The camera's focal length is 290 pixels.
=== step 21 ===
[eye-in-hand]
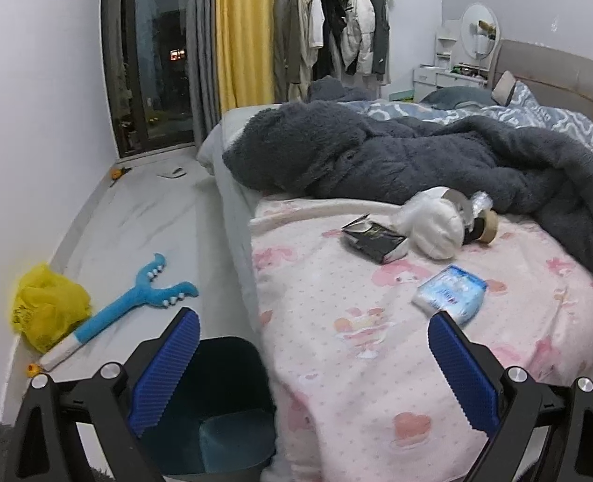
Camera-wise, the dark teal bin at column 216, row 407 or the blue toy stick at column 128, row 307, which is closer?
The dark teal bin
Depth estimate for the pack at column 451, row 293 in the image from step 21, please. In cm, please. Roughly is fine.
25cm
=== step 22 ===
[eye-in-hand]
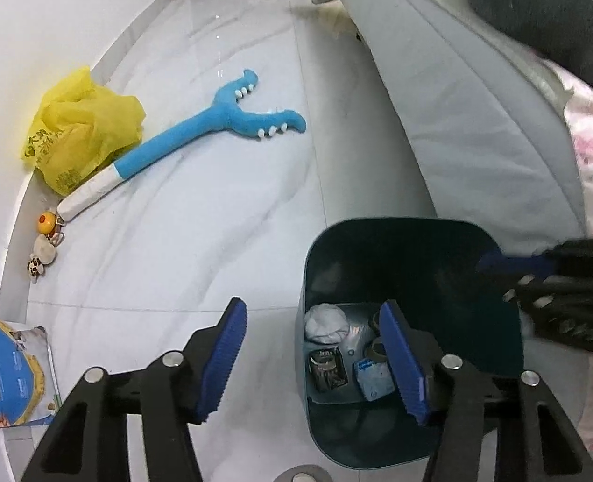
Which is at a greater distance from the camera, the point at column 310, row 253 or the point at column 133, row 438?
The point at column 133, row 438
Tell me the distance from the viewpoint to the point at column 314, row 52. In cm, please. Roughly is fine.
86cm
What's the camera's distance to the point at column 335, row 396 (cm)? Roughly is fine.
43cm
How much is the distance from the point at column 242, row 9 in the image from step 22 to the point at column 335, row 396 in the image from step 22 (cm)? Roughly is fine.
153cm
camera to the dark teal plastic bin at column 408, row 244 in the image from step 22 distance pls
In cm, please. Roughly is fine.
31cm
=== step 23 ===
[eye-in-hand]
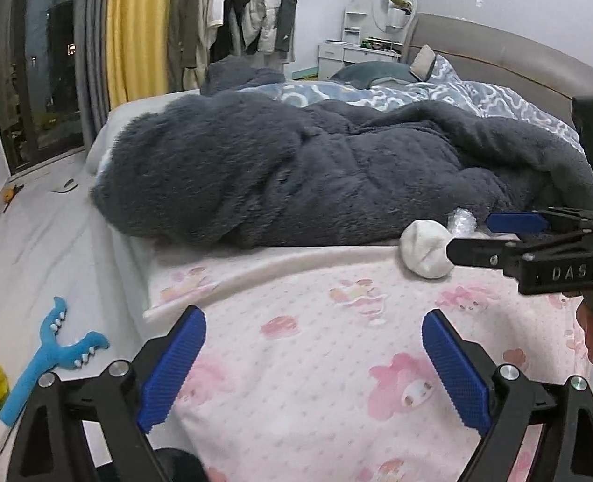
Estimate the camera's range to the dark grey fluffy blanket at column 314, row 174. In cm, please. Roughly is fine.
30cm
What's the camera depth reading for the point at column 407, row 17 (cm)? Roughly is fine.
160cm
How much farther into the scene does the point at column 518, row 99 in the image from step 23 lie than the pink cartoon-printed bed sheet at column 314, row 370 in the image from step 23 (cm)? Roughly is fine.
85cm
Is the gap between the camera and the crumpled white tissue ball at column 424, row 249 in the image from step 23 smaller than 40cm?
Yep
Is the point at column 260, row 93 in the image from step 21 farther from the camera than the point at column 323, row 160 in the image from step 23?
Yep
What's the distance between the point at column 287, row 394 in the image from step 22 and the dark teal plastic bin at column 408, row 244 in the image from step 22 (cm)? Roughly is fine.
32cm
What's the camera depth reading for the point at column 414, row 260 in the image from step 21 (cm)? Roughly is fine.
32cm
